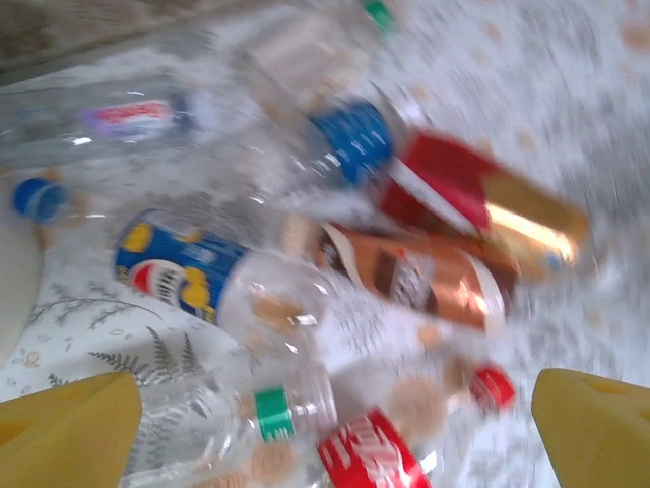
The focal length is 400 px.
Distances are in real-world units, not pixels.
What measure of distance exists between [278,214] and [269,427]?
0.163 metres

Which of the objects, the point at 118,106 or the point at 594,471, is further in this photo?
the point at 118,106

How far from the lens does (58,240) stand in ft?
1.016

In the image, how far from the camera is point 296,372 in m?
0.249

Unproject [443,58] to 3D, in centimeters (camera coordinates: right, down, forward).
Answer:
(11.4, -18.5, 39.1)

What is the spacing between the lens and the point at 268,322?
0.297 meters

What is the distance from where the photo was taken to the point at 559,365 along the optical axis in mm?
299

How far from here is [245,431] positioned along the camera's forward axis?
0.273m

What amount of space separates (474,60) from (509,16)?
0.076m

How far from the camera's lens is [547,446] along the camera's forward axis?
0.294 feet

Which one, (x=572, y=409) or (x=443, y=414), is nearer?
(x=572, y=409)

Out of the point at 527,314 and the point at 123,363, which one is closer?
the point at 123,363

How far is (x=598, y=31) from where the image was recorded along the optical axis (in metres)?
0.413

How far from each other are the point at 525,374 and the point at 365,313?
128mm

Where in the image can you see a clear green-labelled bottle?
(234, 412)

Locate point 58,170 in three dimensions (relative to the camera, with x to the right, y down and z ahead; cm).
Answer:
(-22.7, -6.2, 32.9)

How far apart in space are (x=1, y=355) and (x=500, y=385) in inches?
13.28

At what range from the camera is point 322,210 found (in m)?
0.329
